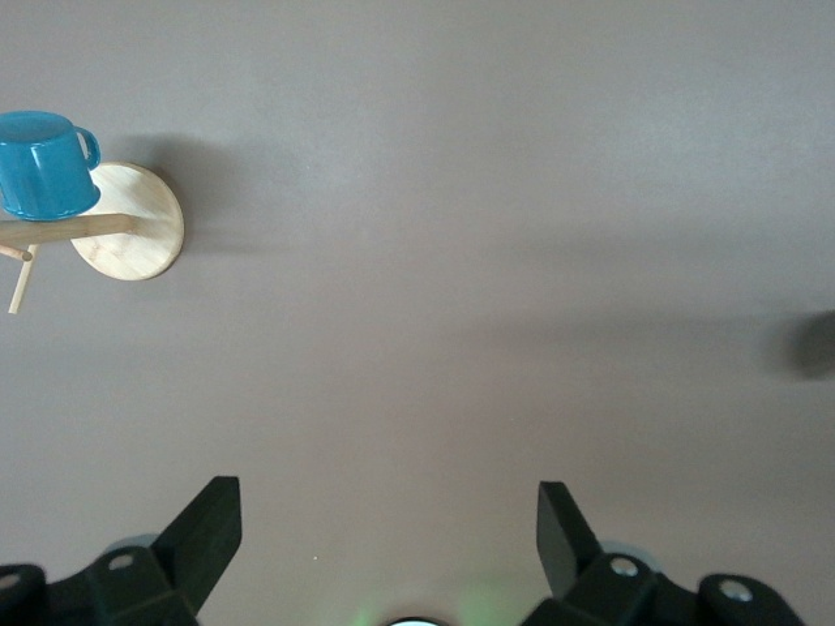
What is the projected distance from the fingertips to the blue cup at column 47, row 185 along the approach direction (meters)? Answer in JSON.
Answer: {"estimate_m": 0.271}
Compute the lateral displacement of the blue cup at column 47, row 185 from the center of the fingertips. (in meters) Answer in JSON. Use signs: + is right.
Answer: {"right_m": -0.305}
